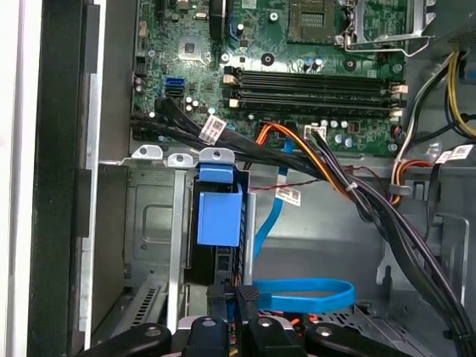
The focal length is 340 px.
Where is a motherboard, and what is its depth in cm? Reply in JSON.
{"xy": [240, 40], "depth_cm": 30.7}
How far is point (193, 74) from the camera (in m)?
0.307
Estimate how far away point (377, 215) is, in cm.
24.7
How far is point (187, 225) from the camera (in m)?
0.174
